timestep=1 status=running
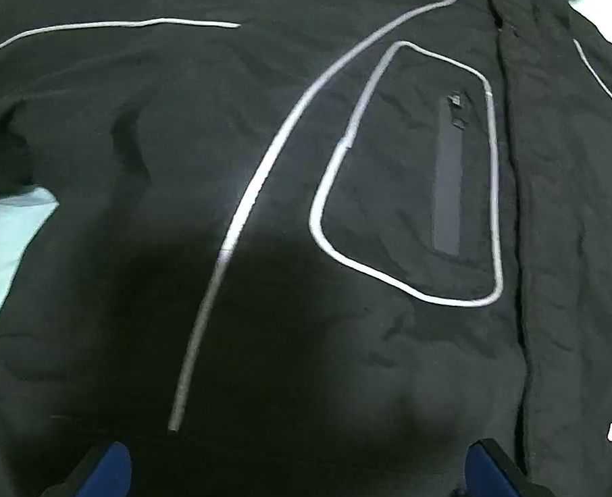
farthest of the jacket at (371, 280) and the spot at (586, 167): the spot at (586, 167)
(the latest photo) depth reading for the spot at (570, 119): 23.9 centimeters
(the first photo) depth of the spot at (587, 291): 19.5 centimeters
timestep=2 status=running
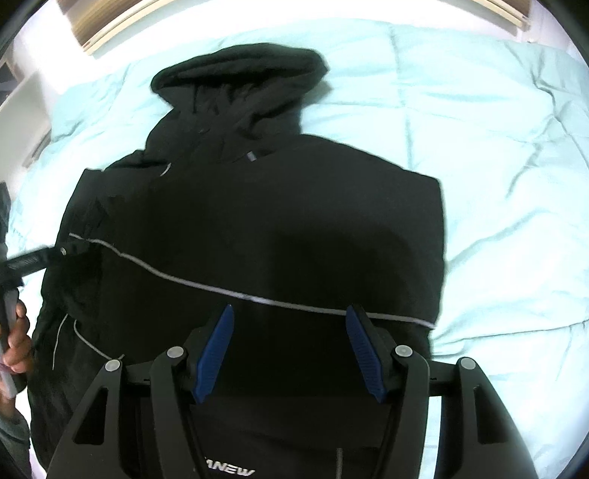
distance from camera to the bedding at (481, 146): 23.4 centimeters
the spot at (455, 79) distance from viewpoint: 26.0 centimeters
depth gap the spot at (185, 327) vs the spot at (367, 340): 7.7 centimeters
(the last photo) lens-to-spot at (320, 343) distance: 15.0 centimeters
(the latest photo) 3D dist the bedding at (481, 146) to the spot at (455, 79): 14.9 centimeters
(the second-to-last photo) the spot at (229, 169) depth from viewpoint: 17.6 centimeters
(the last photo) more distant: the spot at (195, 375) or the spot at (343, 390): the spot at (343, 390)
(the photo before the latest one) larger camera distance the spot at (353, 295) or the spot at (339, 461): the spot at (353, 295)
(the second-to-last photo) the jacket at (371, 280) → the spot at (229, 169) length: 7.7 centimeters
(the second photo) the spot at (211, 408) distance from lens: 13.6 centimeters
